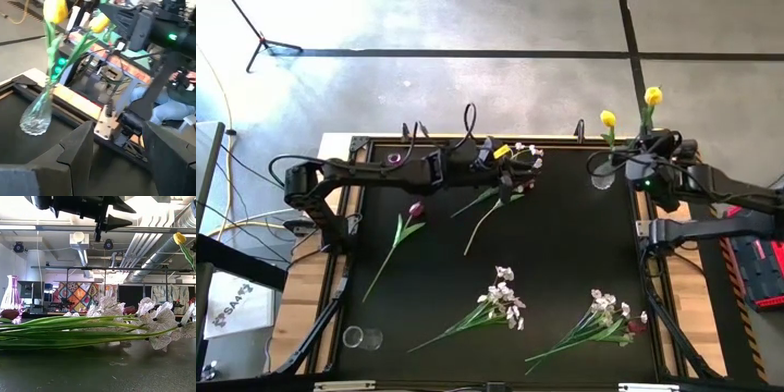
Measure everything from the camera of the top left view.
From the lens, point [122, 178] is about 0.47 metres away.
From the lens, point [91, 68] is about 2.68 metres away.
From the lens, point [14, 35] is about 3.01 metres away.
